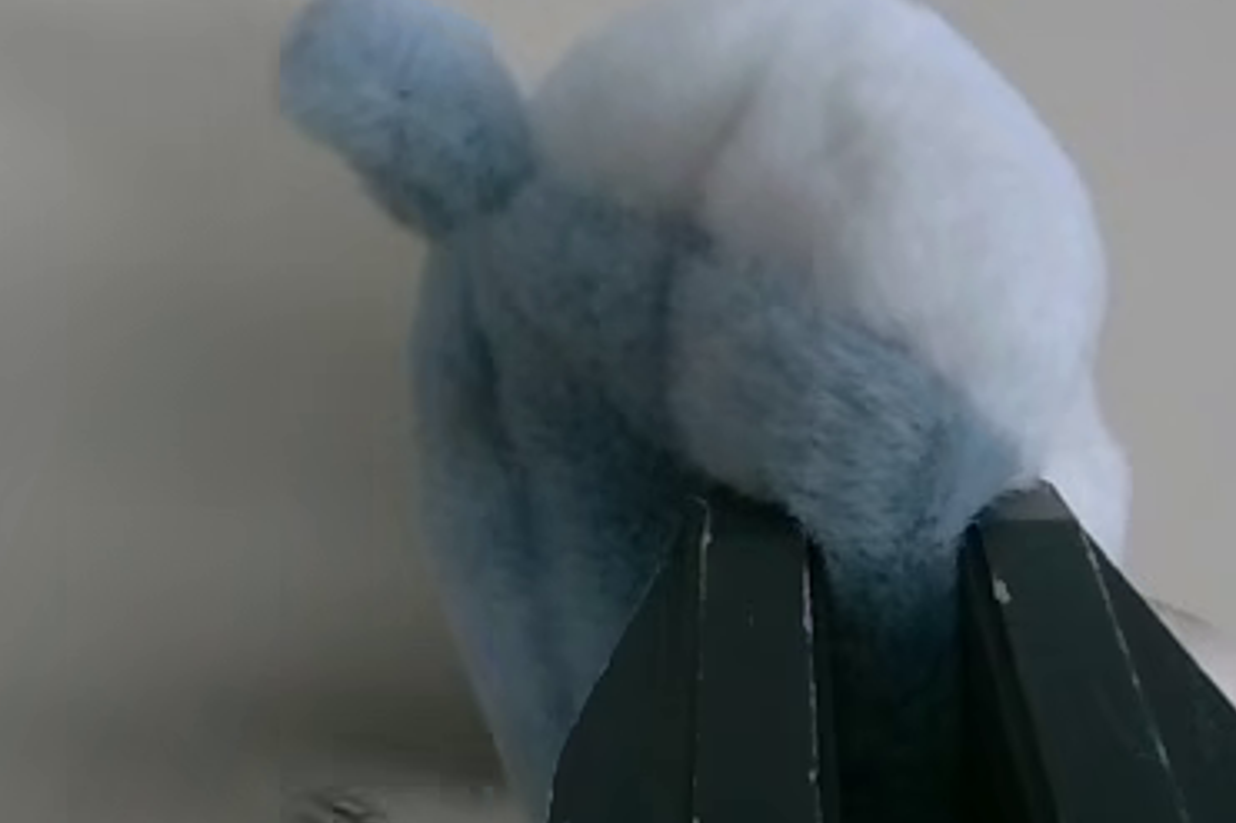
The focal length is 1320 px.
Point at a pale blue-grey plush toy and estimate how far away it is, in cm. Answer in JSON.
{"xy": [777, 258], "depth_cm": 8.2}
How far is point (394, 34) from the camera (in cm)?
9.6
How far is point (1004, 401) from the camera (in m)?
0.080
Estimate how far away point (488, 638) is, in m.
0.099
